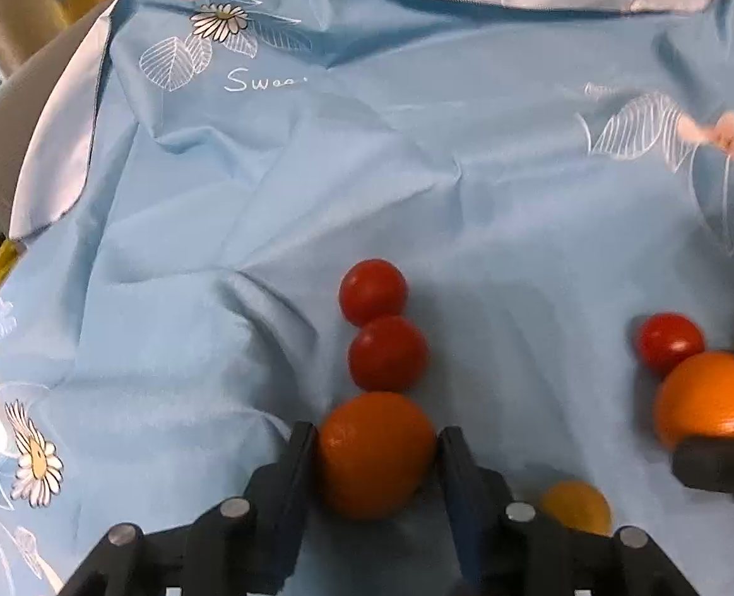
With the spot at pixel x=287, y=517 as zero, what's the depth of the spot at pixel x=170, y=48?
[A] 0.117 m
[B] 0.218 m
[C] 0.409 m
[D] 0.062 m
=> B
Calculate the distance from the spot at pixel x=287, y=517 to the spot at pixel x=528, y=350.
[A] 0.109 m
[B] 0.220 m
=> A
Determine whether the spot at pixel x=590, y=129 is positioned at a distance of less than 0.4 m from the camera.
[A] No
[B] Yes
=> B
Report the depth value at the spot at pixel x=528, y=350.
[A] 0.141 m
[B] 0.090 m
[C] 0.223 m
=> A
What distance is the spot at pixel x=303, y=321 from the camera at?
[A] 0.164 m
[B] 0.098 m
=> A
Now find how far the spot at pixel x=303, y=321 is from the spot at pixel x=142, y=83.
[A] 0.308 m
[B] 0.196 m
[C] 0.483 m
[D] 0.125 m
=> A
Can you measure the spot at pixel x=590, y=129 to the spot at pixel x=170, y=48?
[A] 0.789 m
[B] 0.178 m
[C] 0.084 m
[D] 0.375 m
=> D
The spot at pixel x=142, y=83 is how far from the camera?
[A] 0.445 m
[B] 0.710 m
[C] 0.279 m
=> C
